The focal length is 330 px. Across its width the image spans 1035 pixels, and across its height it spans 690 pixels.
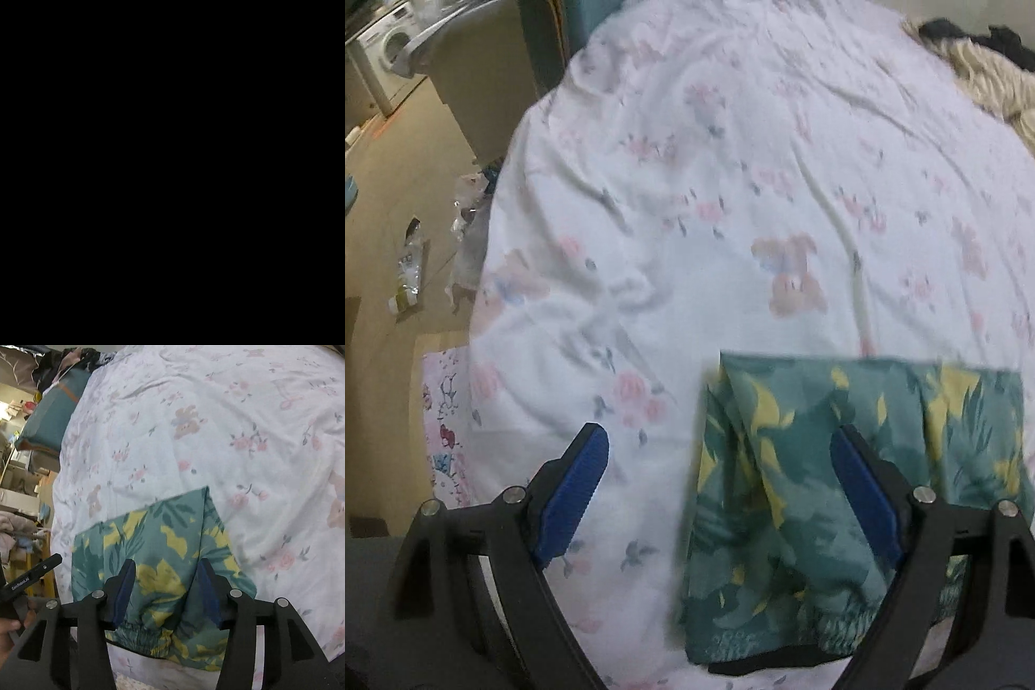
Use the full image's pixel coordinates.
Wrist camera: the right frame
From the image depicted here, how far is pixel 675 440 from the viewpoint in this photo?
6.95 inches

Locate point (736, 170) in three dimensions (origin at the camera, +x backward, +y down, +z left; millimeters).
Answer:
(-237, -141, -36)

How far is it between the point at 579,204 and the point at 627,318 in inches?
3.77

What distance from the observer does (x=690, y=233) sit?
214mm

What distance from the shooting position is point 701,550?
0.152 m

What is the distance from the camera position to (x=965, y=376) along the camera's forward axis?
0.569 feet

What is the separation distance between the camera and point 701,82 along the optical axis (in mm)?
273

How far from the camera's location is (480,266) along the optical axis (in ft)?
2.090

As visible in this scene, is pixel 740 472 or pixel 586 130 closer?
pixel 740 472

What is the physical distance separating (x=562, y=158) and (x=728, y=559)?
0.991ft

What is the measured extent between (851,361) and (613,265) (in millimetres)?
154

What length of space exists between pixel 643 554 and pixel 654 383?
98 millimetres

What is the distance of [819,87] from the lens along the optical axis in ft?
0.969

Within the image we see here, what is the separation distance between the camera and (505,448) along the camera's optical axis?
15.2 cm

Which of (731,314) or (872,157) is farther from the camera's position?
(872,157)

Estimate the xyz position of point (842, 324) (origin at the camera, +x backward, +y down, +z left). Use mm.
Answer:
(-204, -14, -103)
